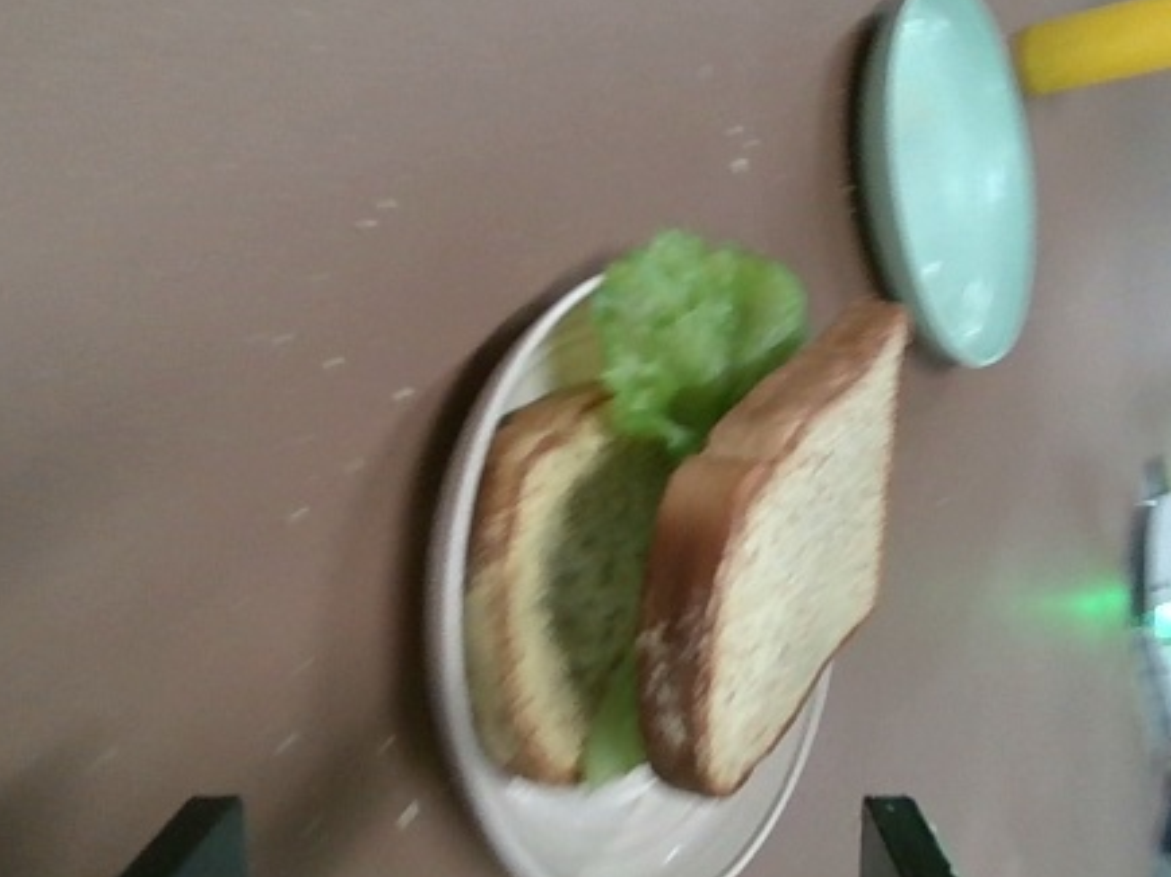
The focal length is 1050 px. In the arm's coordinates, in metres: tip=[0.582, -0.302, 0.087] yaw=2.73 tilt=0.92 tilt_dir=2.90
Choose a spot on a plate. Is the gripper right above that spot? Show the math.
Plate: at (617, 875)
Spot straight below the gripper: (190, 726)
Offset right in the image ~ 0.132 m
Offset up in the image ~ -0.070 m
Image right, in the arm's axes = (cos(yaw), sin(yaw)) = (cos(2.73), sin(2.73)) = (-0.916, 0.400)
Image up, in the arm's axes = (-sin(yaw), cos(yaw)) = (-0.400, -0.916)
Move = offset right * image right + offset up * image up = 0.132 * (-0.916, 0.400) + (-0.070) * (-0.400, -0.916) = (-0.093, 0.117) m
Target = tip + move = (0.582, -0.302) + (-0.093, 0.117) = (0.489, -0.185) m
Length of the move = sqrt((-0.093)**2 + 0.117**2) = 0.149 m
Lined up (within 0.02 m)? 0.149 >= 0.02, so no
